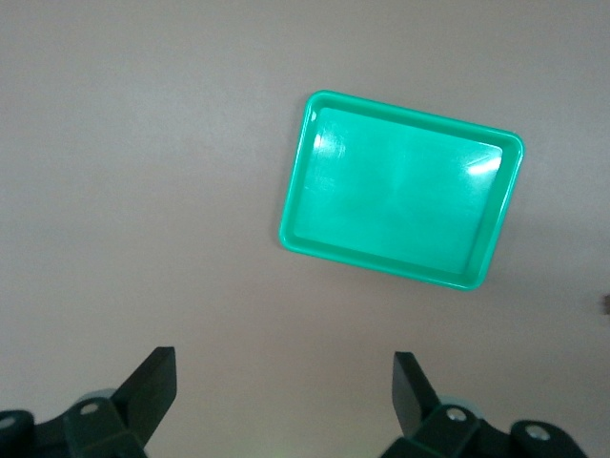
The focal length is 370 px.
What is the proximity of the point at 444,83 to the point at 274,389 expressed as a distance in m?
0.59

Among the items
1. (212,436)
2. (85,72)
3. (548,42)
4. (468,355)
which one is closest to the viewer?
(548,42)

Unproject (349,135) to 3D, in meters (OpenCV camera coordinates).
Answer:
(0.065, -0.153, 0.583)

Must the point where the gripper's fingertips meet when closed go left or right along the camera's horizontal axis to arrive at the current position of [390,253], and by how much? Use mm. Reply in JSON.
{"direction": "right", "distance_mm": 147}

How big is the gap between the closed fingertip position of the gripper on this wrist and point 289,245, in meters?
0.43

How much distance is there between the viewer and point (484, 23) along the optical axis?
0.55 metres

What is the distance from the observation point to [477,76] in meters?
0.56

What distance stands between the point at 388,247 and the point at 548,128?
30.8 centimetres

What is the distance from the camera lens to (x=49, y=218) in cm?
63.1

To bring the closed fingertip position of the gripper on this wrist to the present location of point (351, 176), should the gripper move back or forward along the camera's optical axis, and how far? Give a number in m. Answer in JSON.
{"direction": "forward", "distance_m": 0.430}

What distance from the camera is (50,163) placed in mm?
614

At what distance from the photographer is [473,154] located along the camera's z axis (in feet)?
1.90

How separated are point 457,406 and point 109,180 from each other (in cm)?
64.7

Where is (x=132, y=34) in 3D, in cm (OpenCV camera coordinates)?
(-27.4, -31.0, 57.2)

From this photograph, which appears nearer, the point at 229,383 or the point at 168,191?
the point at 168,191

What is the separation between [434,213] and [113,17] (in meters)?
0.59

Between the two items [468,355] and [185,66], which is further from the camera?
[468,355]

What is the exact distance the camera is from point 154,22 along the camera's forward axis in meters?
0.57

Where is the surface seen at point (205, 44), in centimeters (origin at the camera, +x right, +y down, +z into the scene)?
(-15.9, -29.3, 57.0)

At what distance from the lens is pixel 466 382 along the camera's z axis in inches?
25.63

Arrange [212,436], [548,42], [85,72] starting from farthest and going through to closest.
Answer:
[212,436] → [85,72] → [548,42]

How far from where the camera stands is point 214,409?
2.243 ft

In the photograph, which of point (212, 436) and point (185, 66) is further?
point (212, 436)

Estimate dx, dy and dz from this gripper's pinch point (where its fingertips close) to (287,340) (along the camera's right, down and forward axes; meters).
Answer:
(-0.026, 0.127, 0.488)

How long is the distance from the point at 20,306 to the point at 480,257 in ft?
2.65

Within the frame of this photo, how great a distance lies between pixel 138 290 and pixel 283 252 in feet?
0.88

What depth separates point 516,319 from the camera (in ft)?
2.06
